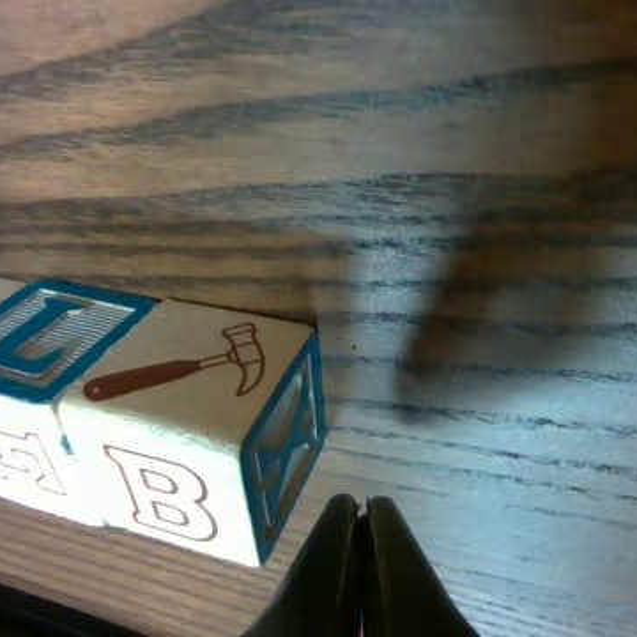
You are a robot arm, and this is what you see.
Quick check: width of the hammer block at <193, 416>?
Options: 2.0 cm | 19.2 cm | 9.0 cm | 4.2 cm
4.2 cm

